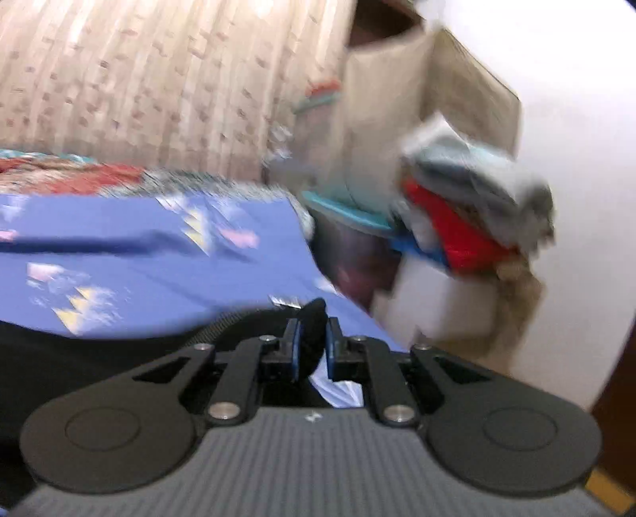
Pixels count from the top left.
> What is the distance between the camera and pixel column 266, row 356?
Approximately 8.7 cm.
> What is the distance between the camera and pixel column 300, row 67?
Approximately 110.8 cm.
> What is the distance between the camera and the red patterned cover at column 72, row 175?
Approximately 52.2 cm.
